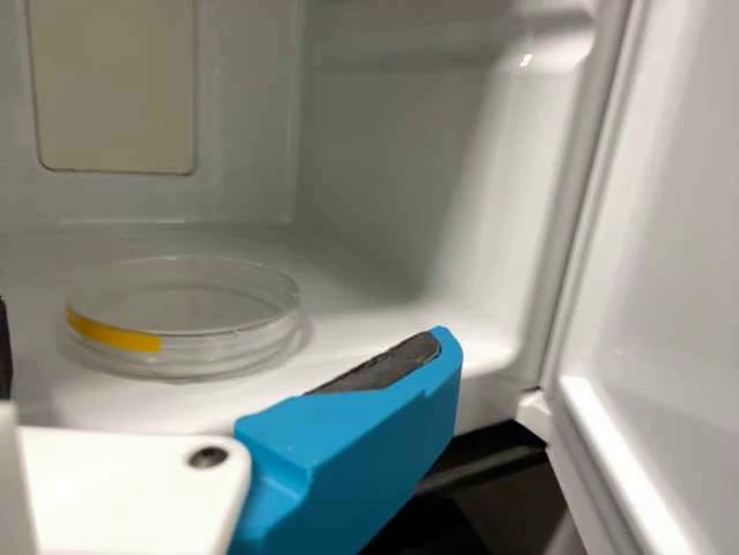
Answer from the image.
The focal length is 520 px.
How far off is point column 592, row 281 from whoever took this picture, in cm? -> 21.0 cm
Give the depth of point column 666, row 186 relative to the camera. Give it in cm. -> 18.0 cm
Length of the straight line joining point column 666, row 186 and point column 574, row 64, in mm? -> 59 mm
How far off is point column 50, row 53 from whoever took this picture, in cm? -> 31.9 cm
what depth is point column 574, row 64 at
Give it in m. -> 0.200 m
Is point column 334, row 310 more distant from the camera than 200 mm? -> yes
